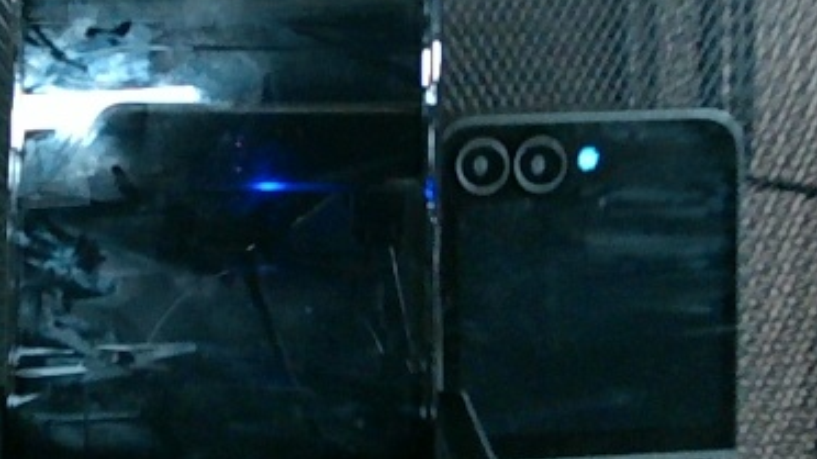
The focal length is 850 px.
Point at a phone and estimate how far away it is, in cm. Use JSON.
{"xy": [589, 222], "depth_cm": 18.9}
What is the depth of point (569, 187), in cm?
18.8
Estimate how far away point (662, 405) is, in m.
0.193
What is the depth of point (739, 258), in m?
0.191
